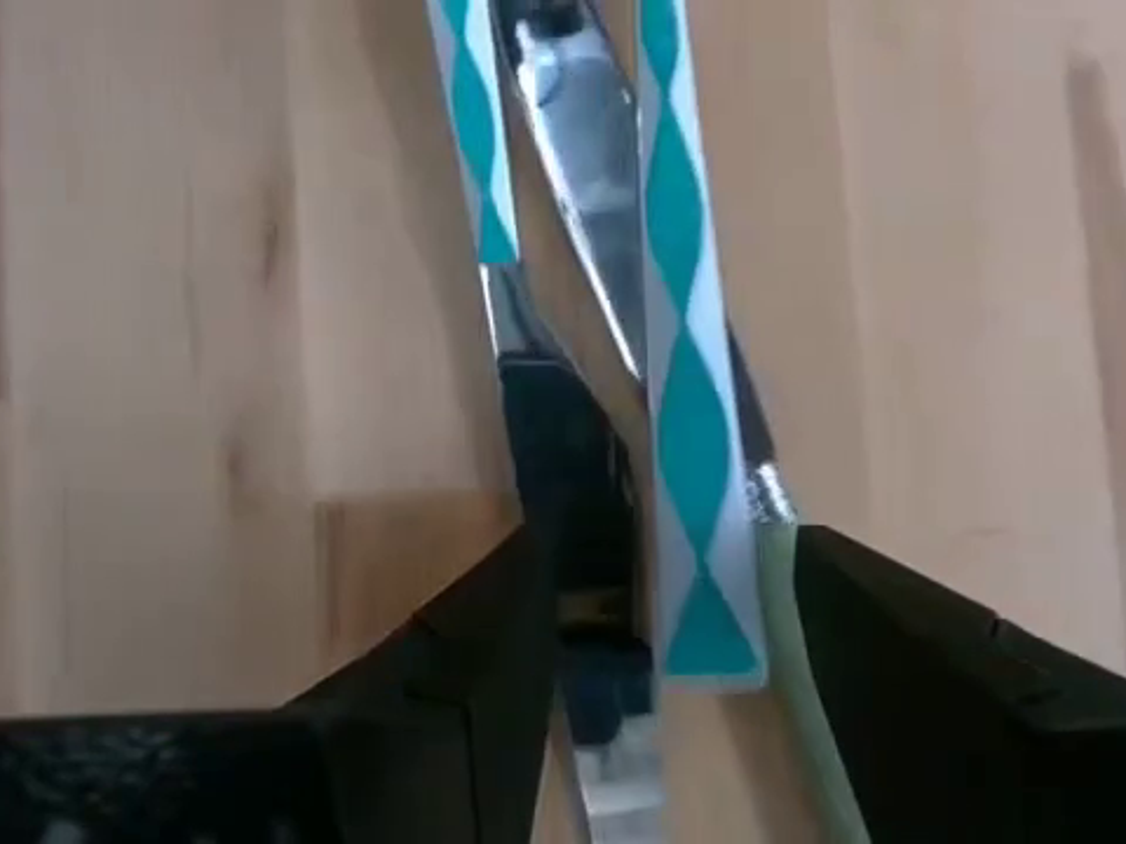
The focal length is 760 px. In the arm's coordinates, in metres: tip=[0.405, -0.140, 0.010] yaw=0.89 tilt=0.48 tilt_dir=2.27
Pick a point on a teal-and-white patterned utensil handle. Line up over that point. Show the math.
Teal-and-white patterned utensil handle: at (688, 352)
Going straight down, the gripper lands at: (690, 548)
Error right in the picture: about 0.000 m
Error up in the picture: about 0.030 m
Picture right, in the arm's axes = (cos(yaw), sin(yaw)) = (cos(0.89), sin(0.89)) = (0.629, 0.777)
Picture up, in the arm's axes = (-sin(yaw), cos(yaw)) = (-0.777, 0.629)
Move = error right * picture right + error up * picture up = 0.000 * (0.629, 0.777) + 0.030 * (-0.777, 0.629) = (-0.023, 0.019) m
Target = tip + move = (0.405, -0.140) + (-0.023, 0.019) = (0.382, -0.121) m
Length of the move = sqrt((-0.023)^2 + 0.019^2) = 0.030 m
Lined up to begin with (within 0.02 m)? 0.030 >= 0.02, so no
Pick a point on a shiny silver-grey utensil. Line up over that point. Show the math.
Shiny silver-grey utensil: at (575, 144)
Going straight down, the gripper lands at: (690, 548)
Error right in the picture: about -0.017 m
Error up in the picture: about 0.064 m
Picture right, in the arm's axes = (cos(yaw), sin(yaw)) = (cos(0.89), sin(0.89)) = (0.629, 0.777)
Picture up, in the arm's axes = (-sin(yaw), cos(yaw)) = (-0.777, 0.629)
Move = error right * picture right + error up * picture up = -0.017 * (0.629, 0.777) + 0.064 * (-0.777, 0.629) = (-0.060, 0.027) m
Target = tip + move = (0.405, -0.140) + (-0.060, 0.027) = (0.345, -0.113) m
Length of the move = sqrt((-0.060)^2 + 0.027^2) = 0.066 m
Lined up to begin with (within 0.02 m)? 0.066 >= 0.02, so no
